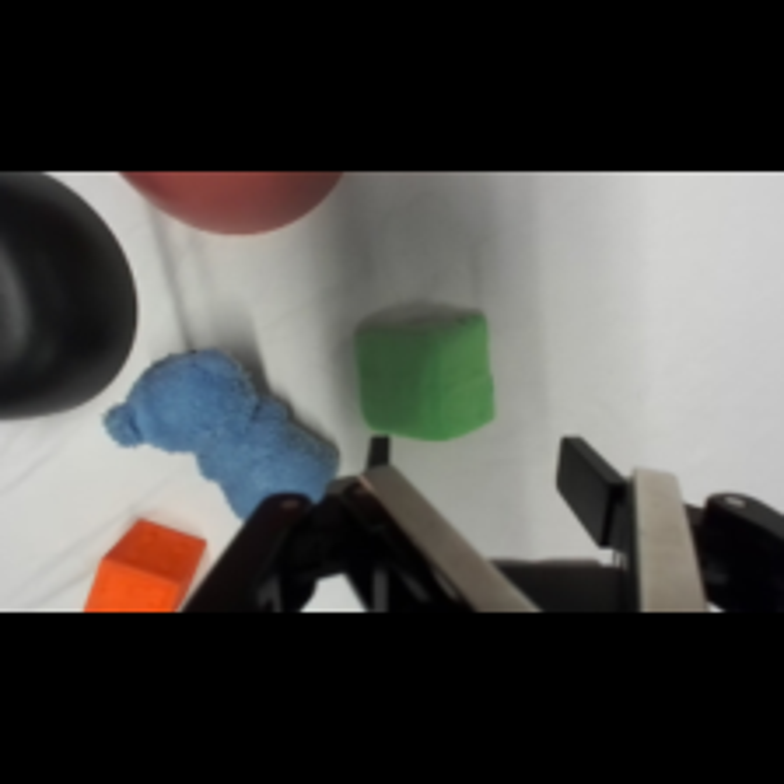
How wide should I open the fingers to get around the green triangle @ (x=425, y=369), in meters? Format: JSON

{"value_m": 0.095}

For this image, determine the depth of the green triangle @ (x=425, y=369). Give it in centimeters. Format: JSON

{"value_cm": 27.7}

